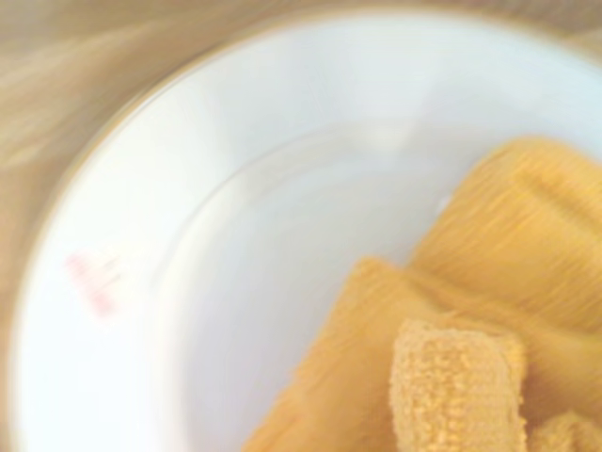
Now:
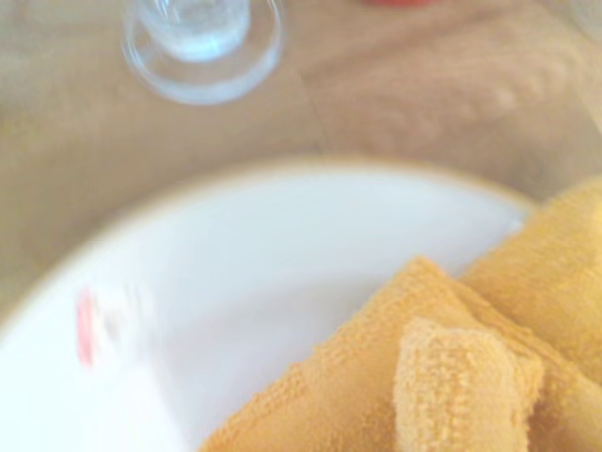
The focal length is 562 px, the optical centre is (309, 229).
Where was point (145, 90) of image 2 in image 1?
out of view
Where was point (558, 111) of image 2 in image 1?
out of view
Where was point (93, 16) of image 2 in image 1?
out of view
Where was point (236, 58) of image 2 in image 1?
out of view
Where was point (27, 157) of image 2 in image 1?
out of view
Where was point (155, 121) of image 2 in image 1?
out of view
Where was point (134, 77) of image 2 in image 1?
out of view
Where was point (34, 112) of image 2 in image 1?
out of view
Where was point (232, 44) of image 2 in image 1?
out of view
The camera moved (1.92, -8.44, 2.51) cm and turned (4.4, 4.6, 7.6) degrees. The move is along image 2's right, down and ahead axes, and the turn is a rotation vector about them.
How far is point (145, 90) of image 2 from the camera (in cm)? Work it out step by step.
Match in image 1: out of view, so can't triangulate
Depth ≈ 23.7 cm
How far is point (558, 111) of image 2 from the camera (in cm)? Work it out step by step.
Match in image 1: out of view, so can't triangulate
Depth ≈ 22.7 cm
